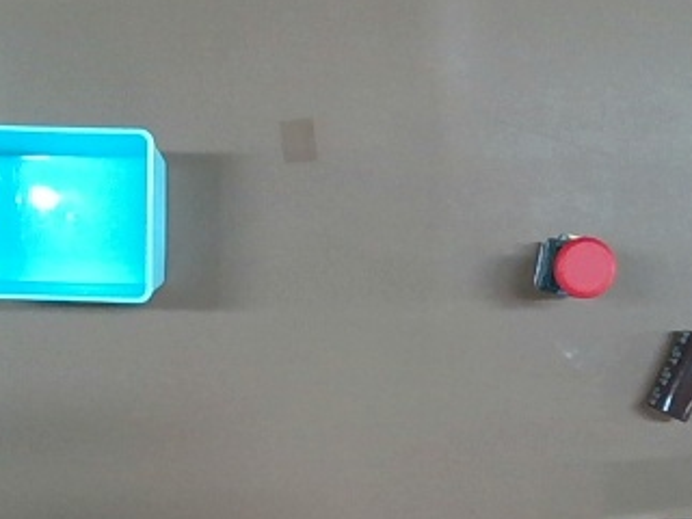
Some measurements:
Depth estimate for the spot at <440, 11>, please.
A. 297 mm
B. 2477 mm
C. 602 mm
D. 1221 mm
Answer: C
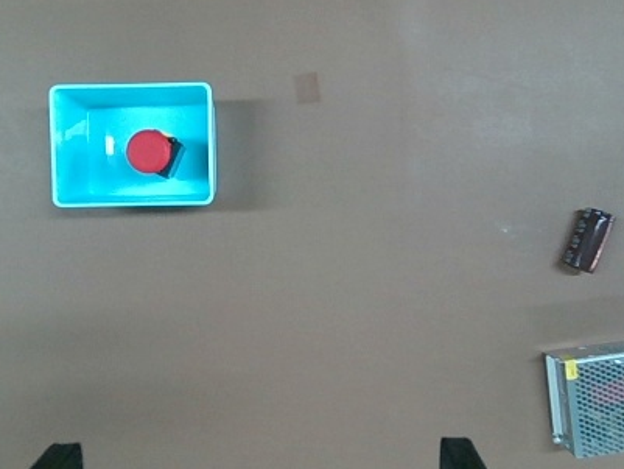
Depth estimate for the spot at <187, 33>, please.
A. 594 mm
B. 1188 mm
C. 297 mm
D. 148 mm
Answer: A
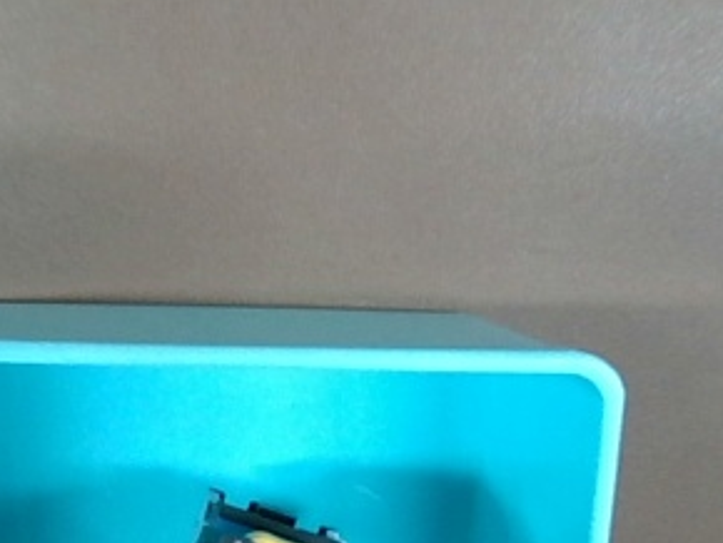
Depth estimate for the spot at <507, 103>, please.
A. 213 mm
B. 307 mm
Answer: A
